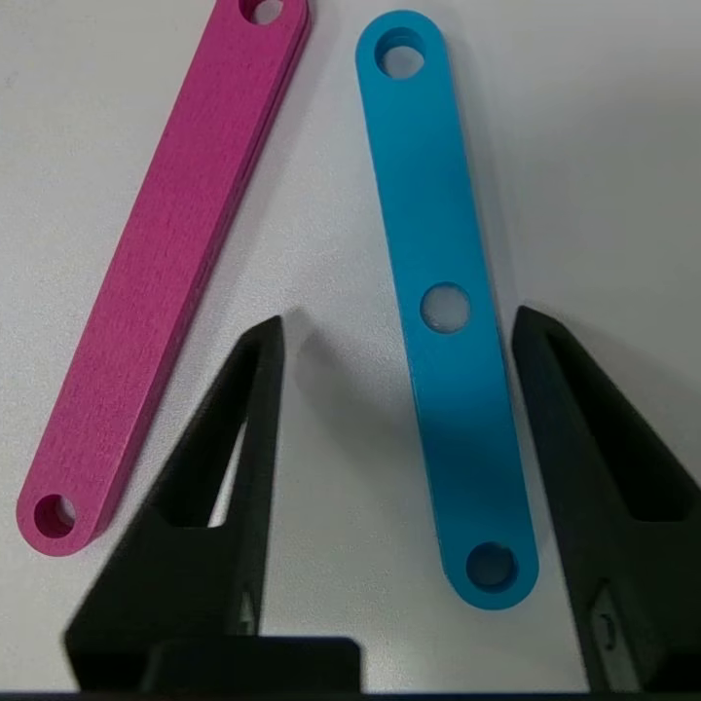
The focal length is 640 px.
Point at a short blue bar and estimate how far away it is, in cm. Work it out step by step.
Position in the image: (463, 439)
Edge pixels: (400, 318), (495, 302)
Apparent span = √((495 − 400)² + (318 − 302)²) = 96 px
Real span ≈ 1.9 cm
Depth = focal length × real span / apparent span = 640 × 1.9 / 96 = 12.7 cm
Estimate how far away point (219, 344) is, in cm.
13.4
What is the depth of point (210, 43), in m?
0.128
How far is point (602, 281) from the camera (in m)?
0.128
